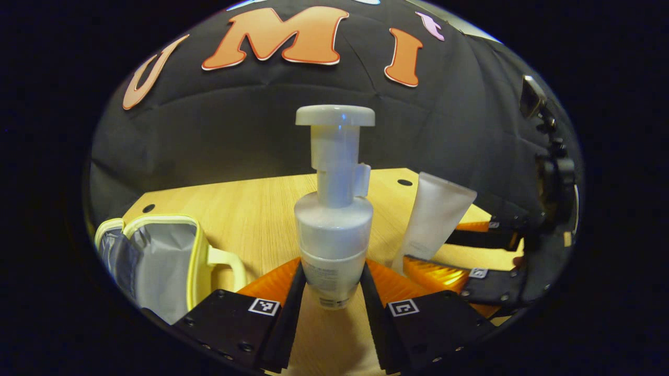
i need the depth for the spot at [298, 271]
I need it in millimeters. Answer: Approximately 115 millimeters
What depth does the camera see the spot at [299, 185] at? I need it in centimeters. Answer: Approximately 49.8 centimeters
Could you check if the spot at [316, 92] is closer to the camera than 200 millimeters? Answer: No
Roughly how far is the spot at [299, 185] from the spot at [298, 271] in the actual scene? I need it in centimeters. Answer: Approximately 40.1 centimeters
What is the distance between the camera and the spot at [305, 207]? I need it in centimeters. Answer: Approximately 9.1 centimeters
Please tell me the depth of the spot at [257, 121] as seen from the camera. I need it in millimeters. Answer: Approximately 390 millimeters
